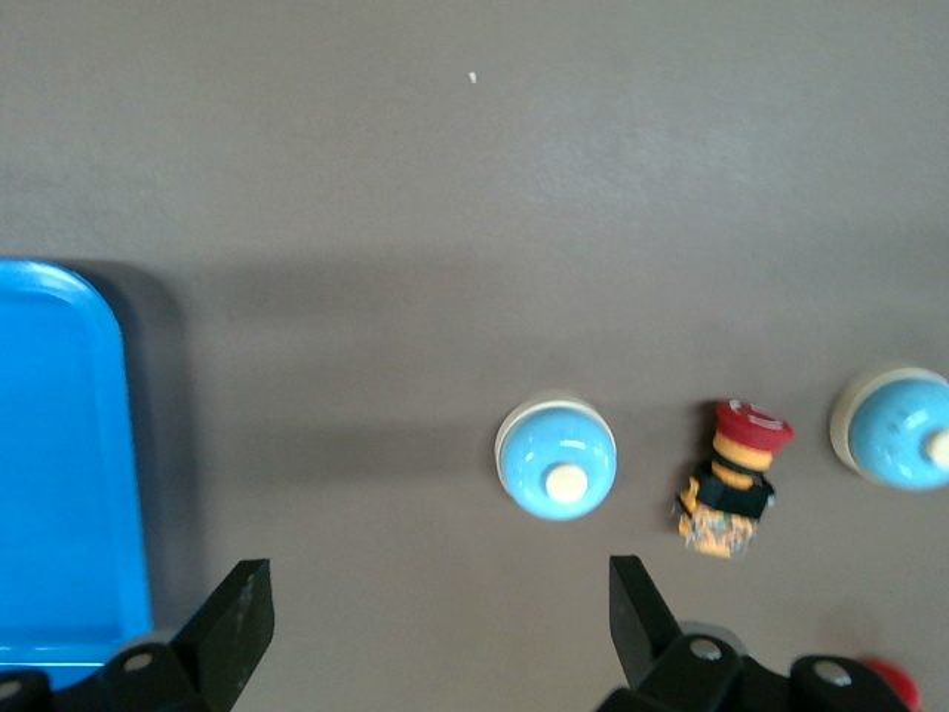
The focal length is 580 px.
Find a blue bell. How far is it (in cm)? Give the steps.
Location: (556, 457)
Endpoints: (547, 397), (565, 519)
Size in pixels = sqrt((565 - 547)^2 + (519 - 397)^2) = 123 px
Actual size ≈ 6.2 cm
Distance = focal length * actual size / size in pixels = 580 * 6.2 / 123 = 29.2 cm
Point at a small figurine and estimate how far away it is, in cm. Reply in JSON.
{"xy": [730, 482], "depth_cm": 29.6}
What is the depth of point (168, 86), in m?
0.270
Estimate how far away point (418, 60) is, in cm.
27.0
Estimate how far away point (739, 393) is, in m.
0.311
